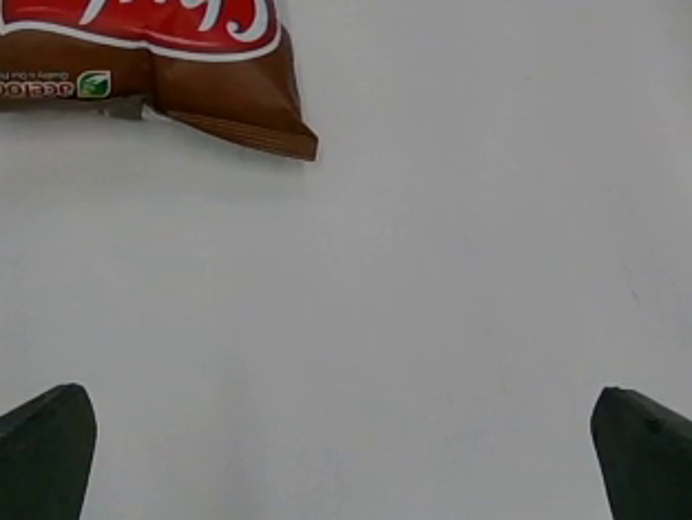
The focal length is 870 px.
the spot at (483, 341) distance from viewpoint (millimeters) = 423
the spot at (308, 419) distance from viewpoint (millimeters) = 399
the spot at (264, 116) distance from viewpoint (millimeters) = 424
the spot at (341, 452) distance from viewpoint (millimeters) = 394
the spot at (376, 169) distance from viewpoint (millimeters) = 456
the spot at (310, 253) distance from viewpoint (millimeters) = 433
